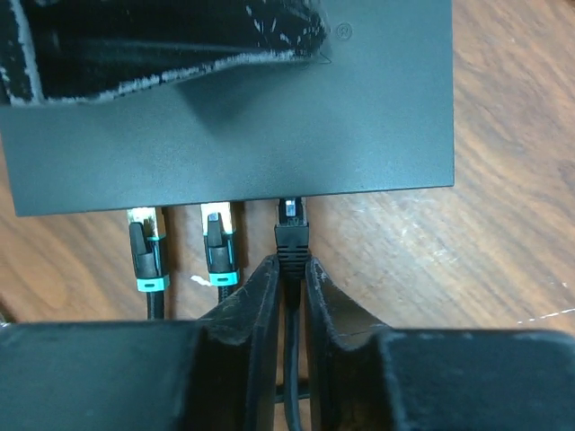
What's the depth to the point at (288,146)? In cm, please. 11.2
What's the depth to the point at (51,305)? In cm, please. 15.9
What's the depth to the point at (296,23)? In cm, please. 9.5
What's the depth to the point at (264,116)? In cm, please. 11.0
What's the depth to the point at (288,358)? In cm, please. 15.2
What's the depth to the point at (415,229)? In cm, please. 14.9
